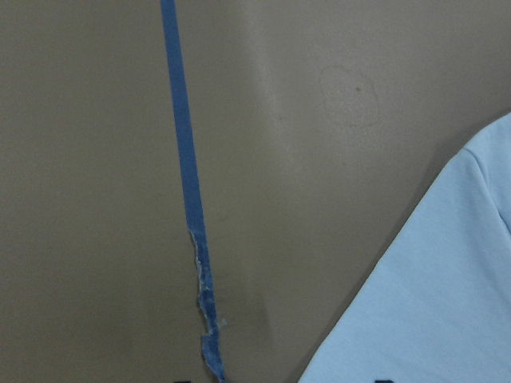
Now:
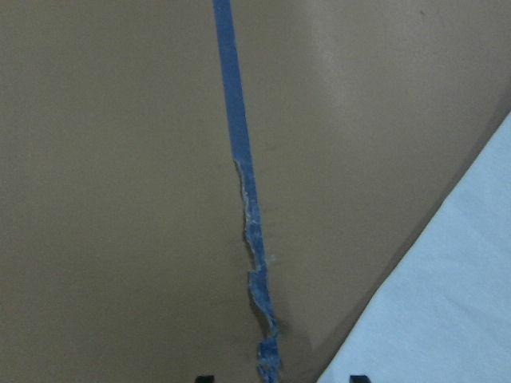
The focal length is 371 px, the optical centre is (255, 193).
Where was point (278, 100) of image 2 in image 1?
[229, 173]
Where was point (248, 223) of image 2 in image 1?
[202, 289]
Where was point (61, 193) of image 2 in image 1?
[28, 268]
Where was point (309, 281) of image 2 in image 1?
[257, 342]
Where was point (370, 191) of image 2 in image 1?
[312, 256]
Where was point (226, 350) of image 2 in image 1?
out of view
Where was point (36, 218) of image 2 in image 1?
[4, 292]
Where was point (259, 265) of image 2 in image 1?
[212, 328]
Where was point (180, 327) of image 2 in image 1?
out of view
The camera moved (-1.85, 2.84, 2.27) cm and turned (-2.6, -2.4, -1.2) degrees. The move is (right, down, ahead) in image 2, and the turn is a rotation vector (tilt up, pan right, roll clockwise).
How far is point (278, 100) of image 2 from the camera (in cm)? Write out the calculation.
Match in image 1: (229, 173)
Lens distortion: small
Without the rotation = (229, 173) rotated by (2.6, 2.4, 1.2) degrees = (245, 156)
Parallax in y = 156 - 100 = 56 px
Pixels from centre = 156 - 193 = -37 px
Depth = (focal length * move down - pixels from centre * move ahead) / parallax = (371 * 2.84 - (-37) * 2.27) / 56 = (1053.64 - (-83.99)) / 56 = 1137.63 / 56 = 20.3 cm
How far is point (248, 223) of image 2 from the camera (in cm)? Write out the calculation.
Match in image 1: (202, 289)
Lens distortion: small
Without the rotation = (202, 289) rotated by (2.6, 2.4, 1.2) degrees = (216, 270)
Parallax in y = 270 - 223 = 47 px
Pixels from centre = 270 - 193 = 77 px
Depth = (focal length * move down - pixels from centre * move ahead) / parallax = (371 * 2.84 - 77 * 2.27) / 47 = (1053.64 - 174.79) / 47 = 878.85 / 47 = 18.7 cm
